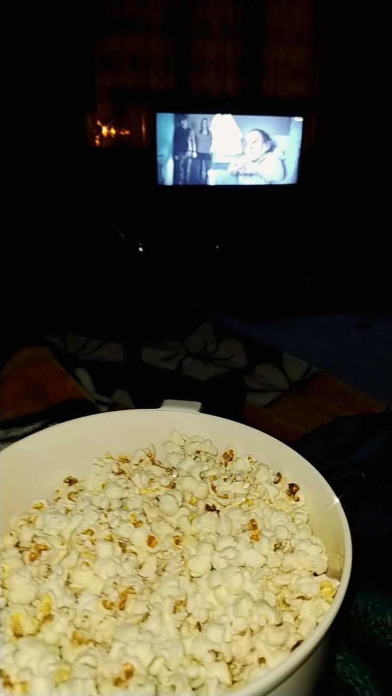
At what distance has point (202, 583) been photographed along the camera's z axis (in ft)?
1.35

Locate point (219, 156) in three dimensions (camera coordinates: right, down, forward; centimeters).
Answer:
(15, -122, 321)

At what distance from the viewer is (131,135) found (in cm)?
331

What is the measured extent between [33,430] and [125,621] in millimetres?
362

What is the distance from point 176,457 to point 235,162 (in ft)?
9.86

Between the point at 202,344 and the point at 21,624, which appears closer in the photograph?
the point at 21,624

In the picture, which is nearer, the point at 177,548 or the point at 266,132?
the point at 177,548

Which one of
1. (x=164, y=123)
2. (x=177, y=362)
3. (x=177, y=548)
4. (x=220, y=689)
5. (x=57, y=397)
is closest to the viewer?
(x=220, y=689)

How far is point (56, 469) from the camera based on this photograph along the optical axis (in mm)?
529

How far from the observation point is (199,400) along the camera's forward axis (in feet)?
2.78

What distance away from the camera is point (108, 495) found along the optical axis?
1.67ft

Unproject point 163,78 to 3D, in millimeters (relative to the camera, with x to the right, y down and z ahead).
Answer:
(-212, -1749, 3277)

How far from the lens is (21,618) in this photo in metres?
0.38

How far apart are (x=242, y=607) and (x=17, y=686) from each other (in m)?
0.17

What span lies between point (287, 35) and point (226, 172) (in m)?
1.07

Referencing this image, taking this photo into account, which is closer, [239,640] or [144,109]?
[239,640]

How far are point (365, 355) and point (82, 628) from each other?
2.35 metres

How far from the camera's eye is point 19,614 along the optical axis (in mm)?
385

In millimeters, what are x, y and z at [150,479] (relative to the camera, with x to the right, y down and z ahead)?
(-46, 136, 521)

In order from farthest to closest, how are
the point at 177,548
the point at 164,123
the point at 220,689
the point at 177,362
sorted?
the point at 164,123 → the point at 177,362 → the point at 177,548 → the point at 220,689

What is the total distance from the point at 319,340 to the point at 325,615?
8.36 feet

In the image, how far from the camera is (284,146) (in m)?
3.33

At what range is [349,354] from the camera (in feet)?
8.38
